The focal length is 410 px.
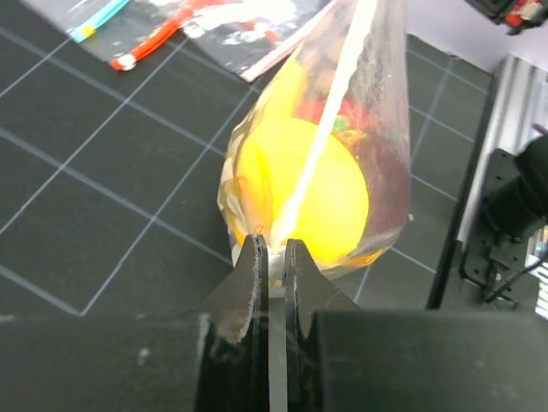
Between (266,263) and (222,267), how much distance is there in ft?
0.94

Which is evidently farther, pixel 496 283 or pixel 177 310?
pixel 496 283

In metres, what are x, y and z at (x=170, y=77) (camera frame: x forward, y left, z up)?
(0.489, 0.125, 0.154)

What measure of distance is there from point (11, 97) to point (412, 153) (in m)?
0.46

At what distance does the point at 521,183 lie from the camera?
0.42m

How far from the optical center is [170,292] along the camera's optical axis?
0.38 m

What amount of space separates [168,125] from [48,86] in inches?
5.43

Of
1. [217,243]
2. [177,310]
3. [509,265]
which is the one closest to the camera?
[177,310]

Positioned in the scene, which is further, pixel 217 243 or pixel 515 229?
pixel 515 229

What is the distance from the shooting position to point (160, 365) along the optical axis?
32 millimetres

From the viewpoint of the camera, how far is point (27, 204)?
393mm

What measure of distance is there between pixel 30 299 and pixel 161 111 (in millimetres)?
232

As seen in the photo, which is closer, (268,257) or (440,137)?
(268,257)

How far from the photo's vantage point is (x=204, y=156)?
0.45 m

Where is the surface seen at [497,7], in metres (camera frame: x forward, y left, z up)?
(0.222, -0.126, 0.112)

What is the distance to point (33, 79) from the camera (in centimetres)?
45.4

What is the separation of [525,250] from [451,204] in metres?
0.10

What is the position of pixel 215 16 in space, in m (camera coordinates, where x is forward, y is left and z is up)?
(0.541, 0.078, 0.254)

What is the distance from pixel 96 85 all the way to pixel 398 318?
50.2cm

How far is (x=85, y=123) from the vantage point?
44.2 cm

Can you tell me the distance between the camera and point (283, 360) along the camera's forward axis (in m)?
0.37

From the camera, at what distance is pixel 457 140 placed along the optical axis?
1.755ft

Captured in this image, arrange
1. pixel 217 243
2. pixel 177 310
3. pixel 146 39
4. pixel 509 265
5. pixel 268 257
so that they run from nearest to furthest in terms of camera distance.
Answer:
pixel 268 257, pixel 177 310, pixel 217 243, pixel 509 265, pixel 146 39
